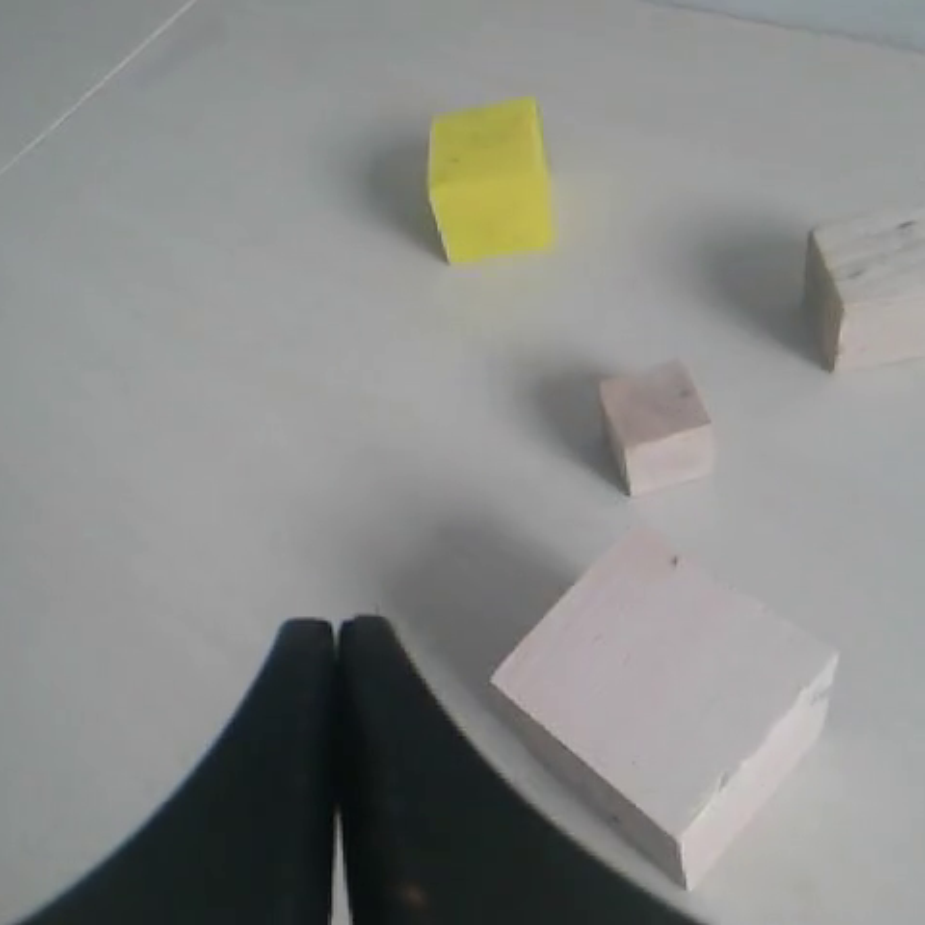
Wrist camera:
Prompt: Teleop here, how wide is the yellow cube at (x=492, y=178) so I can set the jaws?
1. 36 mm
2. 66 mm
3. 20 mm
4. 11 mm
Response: 2. 66 mm

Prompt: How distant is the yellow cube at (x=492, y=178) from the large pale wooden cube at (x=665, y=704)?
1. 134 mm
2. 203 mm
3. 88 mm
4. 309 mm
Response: 4. 309 mm

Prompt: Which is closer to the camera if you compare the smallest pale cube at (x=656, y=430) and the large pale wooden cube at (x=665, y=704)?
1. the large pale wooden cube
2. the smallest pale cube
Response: 1. the large pale wooden cube

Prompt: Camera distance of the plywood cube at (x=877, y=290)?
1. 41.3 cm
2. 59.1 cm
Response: 1. 41.3 cm

